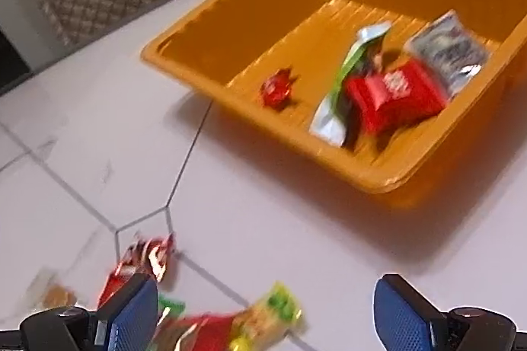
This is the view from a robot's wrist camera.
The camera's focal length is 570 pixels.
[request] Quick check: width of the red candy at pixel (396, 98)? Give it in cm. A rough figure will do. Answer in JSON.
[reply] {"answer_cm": 4}
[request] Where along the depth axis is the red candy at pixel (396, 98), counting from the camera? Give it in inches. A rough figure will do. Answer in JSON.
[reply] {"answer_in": 14}
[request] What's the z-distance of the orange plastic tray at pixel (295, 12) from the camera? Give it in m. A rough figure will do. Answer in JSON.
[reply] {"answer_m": 0.52}
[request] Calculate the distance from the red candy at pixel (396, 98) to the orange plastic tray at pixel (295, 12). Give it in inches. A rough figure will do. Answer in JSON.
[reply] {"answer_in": 7}
